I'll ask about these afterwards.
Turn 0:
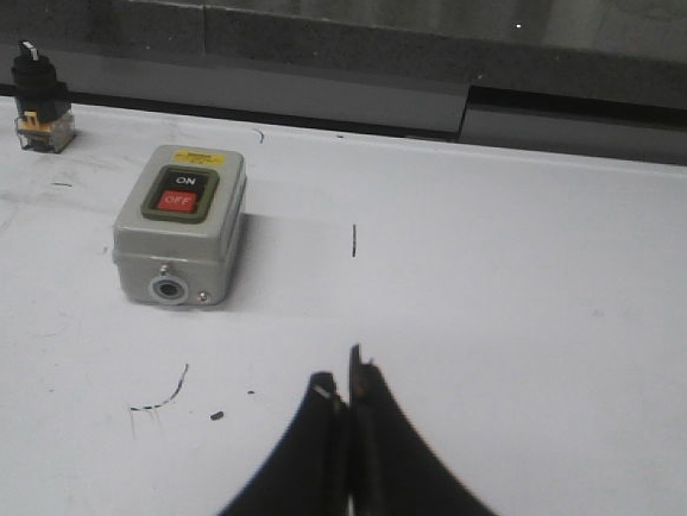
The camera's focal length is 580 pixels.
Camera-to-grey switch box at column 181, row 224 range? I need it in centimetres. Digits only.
30.2
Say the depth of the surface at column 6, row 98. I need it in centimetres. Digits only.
50.3
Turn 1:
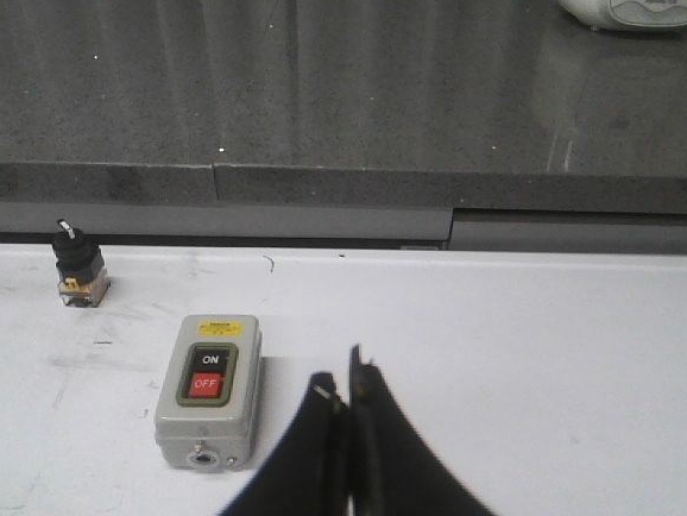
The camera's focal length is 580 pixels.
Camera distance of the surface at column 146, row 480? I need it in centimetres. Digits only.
37.7
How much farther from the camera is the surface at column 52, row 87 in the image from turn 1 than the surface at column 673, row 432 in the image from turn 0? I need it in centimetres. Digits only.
34.6
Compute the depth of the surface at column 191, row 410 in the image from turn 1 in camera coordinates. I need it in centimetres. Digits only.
35.9
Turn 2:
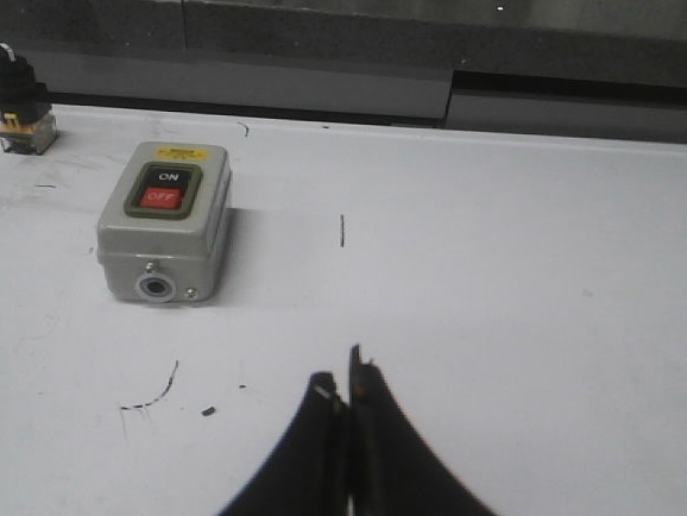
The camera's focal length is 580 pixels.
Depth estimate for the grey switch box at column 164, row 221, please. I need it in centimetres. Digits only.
29.9
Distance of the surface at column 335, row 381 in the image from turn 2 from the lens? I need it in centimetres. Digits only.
10.3
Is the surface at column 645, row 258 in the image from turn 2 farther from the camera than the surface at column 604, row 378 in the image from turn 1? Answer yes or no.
no
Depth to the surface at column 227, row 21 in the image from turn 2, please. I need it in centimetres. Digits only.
46.0
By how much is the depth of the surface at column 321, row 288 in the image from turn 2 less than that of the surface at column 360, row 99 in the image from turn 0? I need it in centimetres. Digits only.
16.9
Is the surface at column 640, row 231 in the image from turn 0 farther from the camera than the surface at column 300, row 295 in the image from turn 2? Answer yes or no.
yes
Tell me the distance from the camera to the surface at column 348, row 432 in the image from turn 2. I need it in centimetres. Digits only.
8.9
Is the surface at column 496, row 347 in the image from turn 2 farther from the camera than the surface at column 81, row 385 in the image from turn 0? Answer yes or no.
yes
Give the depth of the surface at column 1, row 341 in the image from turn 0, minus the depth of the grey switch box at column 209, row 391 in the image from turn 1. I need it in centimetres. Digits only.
-7.4
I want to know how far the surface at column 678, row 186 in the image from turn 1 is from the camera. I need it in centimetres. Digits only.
53.0
